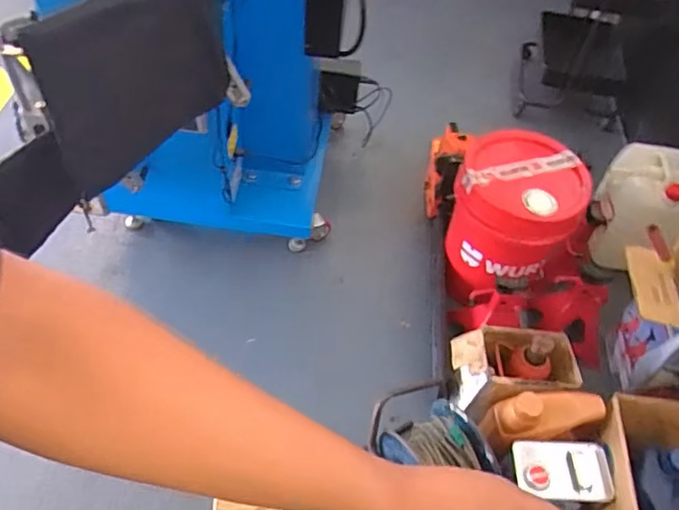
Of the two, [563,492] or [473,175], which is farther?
[473,175]

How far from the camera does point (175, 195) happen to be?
4.901 feet

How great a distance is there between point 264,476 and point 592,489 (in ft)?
3.12

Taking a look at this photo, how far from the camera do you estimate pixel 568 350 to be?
129.7cm

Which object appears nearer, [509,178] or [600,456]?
[600,456]

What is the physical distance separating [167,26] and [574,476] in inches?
42.14

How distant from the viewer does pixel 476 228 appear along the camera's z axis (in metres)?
1.40

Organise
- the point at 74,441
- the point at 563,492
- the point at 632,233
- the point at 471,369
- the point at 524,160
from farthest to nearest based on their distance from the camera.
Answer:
the point at 632,233, the point at 524,160, the point at 471,369, the point at 563,492, the point at 74,441

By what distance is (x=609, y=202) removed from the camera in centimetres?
160.8

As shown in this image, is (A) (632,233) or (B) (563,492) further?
(A) (632,233)

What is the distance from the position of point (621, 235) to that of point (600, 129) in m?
0.63

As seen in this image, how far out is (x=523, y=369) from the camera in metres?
1.27

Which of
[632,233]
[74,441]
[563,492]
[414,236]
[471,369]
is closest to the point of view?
[74,441]

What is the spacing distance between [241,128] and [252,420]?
4.270 ft

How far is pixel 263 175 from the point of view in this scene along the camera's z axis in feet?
5.34

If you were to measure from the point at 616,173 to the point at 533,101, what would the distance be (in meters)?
0.52

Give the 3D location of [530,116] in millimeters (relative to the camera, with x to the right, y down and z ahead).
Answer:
(655, -475, 2041)

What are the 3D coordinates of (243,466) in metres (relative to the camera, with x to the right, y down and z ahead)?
(-0.055, 0.121, 0.340)

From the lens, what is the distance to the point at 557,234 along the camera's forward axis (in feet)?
4.32

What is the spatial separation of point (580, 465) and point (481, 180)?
2.039 ft

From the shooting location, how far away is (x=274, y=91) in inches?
57.76

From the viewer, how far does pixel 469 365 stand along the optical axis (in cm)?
124.7

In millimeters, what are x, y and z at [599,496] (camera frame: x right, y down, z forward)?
(474, 441, 1088)
